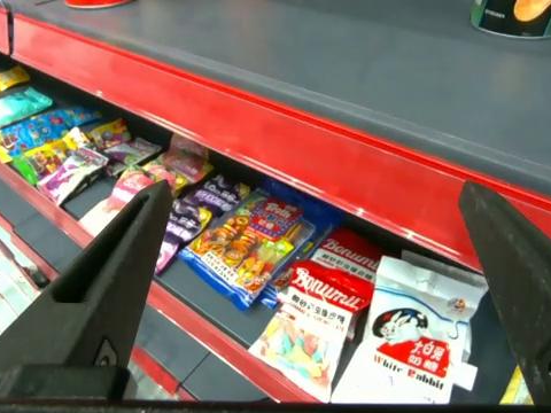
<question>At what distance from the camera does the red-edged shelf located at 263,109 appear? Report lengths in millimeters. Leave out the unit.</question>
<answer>214</answer>
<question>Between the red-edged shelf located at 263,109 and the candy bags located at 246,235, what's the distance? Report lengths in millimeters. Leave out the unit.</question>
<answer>456</answer>
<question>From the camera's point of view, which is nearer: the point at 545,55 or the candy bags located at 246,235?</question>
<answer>point at 545,55</answer>
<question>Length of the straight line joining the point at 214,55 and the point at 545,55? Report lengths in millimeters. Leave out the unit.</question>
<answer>219</answer>
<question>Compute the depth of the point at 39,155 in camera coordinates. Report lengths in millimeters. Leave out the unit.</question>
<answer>875</answer>
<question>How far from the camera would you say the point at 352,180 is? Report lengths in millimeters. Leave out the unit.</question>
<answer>191</answer>
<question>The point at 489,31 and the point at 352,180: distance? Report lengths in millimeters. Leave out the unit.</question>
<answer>185</answer>
